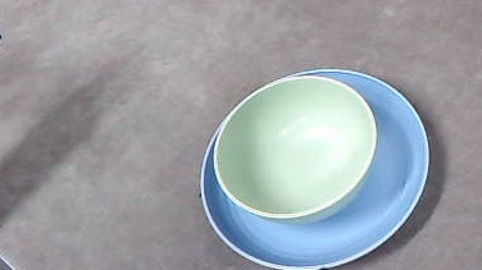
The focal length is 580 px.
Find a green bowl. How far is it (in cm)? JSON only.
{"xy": [295, 147], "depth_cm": 51.8}
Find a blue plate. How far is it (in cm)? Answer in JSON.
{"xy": [332, 242], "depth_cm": 46.7}
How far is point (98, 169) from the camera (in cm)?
57.8
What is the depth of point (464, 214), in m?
0.46
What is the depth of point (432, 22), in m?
0.58
